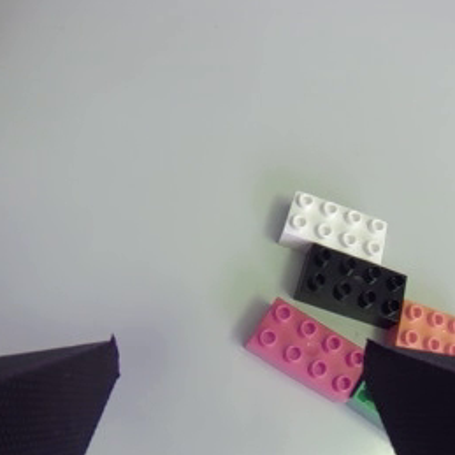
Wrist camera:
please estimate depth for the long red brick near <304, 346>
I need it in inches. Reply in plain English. In camera coordinates, the long red brick near <304, 346> has a depth of 8.2 inches.
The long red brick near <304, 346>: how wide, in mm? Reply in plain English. The width across the long red brick near <304, 346> works out to 33 millimetres.
